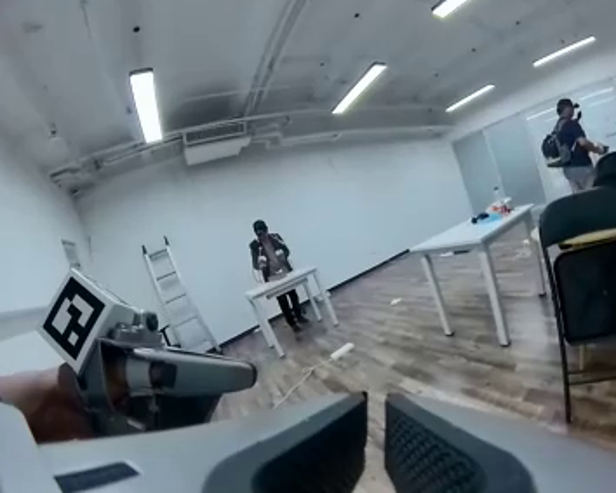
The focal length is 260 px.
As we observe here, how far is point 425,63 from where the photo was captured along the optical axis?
422.7cm

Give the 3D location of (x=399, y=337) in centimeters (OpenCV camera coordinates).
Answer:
(77.3, 79.7, 209.2)

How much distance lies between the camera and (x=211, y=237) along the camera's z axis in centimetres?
426.4

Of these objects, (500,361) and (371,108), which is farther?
(371,108)

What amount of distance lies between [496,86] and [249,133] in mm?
5379

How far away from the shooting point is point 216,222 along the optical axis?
4.314m

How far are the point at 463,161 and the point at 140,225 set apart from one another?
6948 mm

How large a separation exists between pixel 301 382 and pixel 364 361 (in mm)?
576

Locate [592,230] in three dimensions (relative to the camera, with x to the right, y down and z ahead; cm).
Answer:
(112.4, -9.1, 65.8)

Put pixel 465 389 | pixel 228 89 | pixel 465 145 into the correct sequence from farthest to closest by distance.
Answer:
pixel 465 145
pixel 228 89
pixel 465 389

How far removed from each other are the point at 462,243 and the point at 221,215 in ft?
12.520

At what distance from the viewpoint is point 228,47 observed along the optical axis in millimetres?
2747

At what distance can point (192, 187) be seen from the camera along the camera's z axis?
426.8 centimetres

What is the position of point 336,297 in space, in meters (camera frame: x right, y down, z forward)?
(0.458, 0.837, 4.272)

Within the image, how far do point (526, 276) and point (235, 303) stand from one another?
403.8 centimetres

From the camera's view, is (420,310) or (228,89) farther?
(228,89)

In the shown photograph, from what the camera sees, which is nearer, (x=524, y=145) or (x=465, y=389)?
(x=465, y=389)

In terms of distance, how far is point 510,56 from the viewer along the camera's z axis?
3.911m

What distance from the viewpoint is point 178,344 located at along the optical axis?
12.433 ft

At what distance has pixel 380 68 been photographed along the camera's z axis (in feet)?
9.507

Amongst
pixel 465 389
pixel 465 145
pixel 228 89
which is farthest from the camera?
pixel 465 145

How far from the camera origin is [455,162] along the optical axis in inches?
236.23

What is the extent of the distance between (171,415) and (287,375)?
235.0cm
